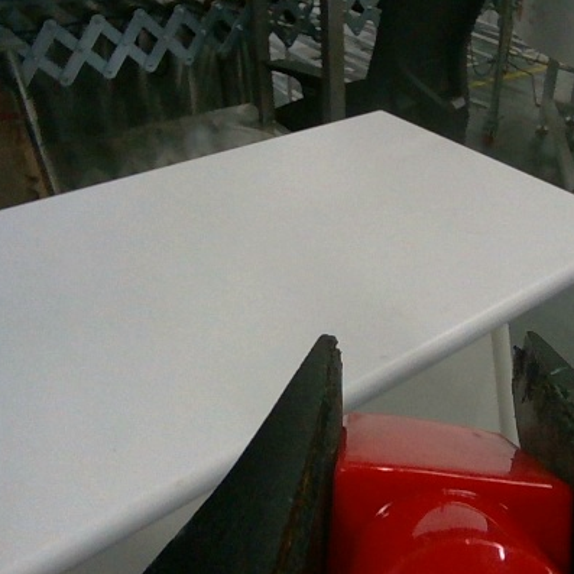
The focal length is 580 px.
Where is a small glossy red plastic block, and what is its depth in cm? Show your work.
Position in the image: (435, 498)
Endpoints: (334, 494), (571, 504)
Apparent span = sqrt((571 - 334)^2 + (504 - 494)^2) = 237 px
Physical span ≈ 3.2 cm
Distance = focal length * physical span / apparent span = 580 * 3.2 / 237 = 7.8 cm
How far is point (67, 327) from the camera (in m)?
0.509
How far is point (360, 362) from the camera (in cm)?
47.6
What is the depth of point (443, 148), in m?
0.850
